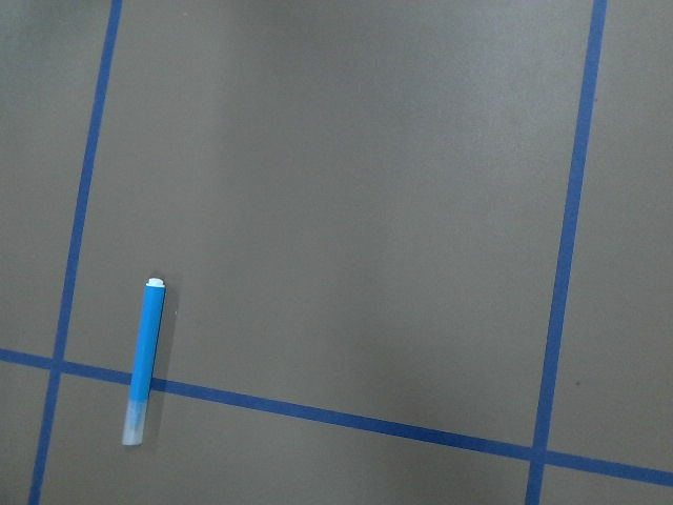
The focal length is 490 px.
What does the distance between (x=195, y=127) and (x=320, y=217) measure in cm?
13.3

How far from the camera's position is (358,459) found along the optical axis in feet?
1.23

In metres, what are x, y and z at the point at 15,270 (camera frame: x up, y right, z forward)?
(-0.018, -0.281, 0.422)

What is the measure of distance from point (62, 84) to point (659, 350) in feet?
1.75

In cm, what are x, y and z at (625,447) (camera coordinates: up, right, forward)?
(-14.4, 21.0, 35.3)

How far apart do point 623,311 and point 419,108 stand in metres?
0.22

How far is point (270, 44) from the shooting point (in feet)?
1.33

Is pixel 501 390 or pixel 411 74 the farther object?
pixel 411 74

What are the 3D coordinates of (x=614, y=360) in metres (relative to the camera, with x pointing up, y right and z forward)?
(-0.081, 0.205, 0.357)

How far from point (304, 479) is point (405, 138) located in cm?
28.0

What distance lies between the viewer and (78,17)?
0.43 metres

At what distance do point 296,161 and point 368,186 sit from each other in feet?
0.21

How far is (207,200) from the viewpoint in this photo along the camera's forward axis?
1.328ft

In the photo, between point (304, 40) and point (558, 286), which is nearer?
point (558, 286)

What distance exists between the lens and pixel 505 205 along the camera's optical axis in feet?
1.23

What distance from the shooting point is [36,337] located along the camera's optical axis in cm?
41.5

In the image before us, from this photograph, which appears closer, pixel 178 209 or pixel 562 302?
pixel 562 302

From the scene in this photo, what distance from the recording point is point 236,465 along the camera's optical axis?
1.270ft

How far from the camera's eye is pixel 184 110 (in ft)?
1.35

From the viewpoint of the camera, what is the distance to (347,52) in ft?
1.31

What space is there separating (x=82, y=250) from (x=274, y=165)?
0.18 metres
